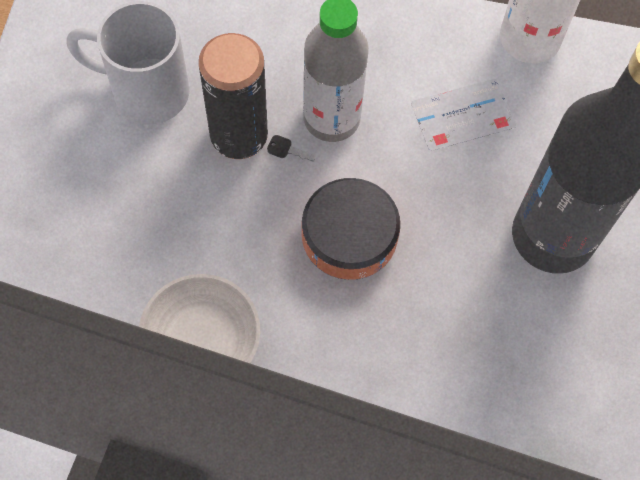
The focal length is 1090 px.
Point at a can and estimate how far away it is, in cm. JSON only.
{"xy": [350, 228], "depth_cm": 92.9}
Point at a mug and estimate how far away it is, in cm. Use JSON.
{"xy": [138, 48], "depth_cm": 100.2}
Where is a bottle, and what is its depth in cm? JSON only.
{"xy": [334, 72], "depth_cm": 88.6}
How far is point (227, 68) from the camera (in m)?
0.871
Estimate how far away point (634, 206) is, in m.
0.981
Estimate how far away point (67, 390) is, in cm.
52.2
